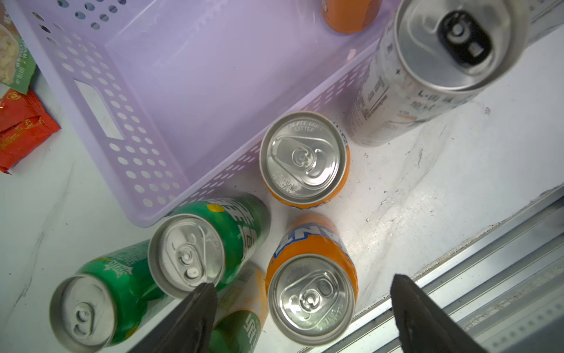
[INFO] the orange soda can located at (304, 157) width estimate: 54 mm
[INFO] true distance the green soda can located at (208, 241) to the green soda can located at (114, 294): 79 mm
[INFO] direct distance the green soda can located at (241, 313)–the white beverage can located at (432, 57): 204 mm
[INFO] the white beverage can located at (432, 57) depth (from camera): 83 mm
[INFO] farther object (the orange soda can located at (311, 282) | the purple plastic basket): The purple plastic basket
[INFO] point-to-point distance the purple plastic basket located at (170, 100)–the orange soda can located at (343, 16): 215 mm
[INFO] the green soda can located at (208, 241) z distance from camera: 131 mm
